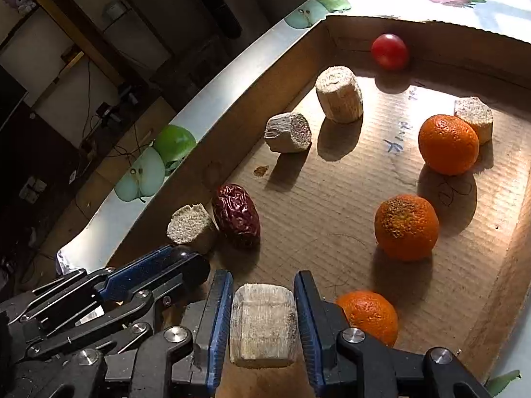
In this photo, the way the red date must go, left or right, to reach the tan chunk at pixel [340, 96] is right.
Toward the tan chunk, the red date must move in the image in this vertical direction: up.
